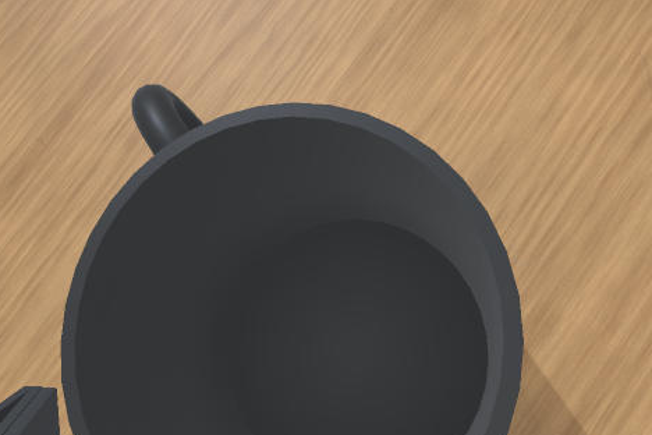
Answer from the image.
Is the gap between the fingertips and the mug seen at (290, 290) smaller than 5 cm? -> no
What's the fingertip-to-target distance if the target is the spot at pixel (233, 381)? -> About 10.3 cm from the spot at pixel (233, 381).
